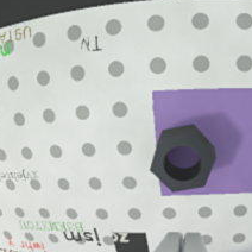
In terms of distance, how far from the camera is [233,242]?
21.0 cm

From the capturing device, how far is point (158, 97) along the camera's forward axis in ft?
0.626

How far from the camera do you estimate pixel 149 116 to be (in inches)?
7.72

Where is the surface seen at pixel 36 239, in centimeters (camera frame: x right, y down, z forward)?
(-9.3, 10.4, 25.6)

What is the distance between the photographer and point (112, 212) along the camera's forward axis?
0.226 meters

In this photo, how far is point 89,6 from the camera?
0.185 metres

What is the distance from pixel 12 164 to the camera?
0.772ft

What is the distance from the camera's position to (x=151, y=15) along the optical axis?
177mm

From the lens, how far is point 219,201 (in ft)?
0.663

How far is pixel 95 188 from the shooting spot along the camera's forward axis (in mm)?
223
